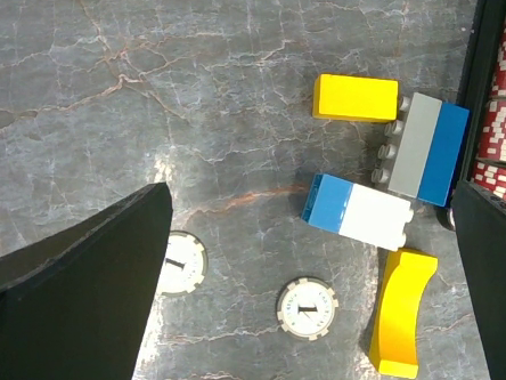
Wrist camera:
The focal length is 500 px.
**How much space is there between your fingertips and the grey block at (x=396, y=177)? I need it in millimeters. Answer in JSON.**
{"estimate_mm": 161}

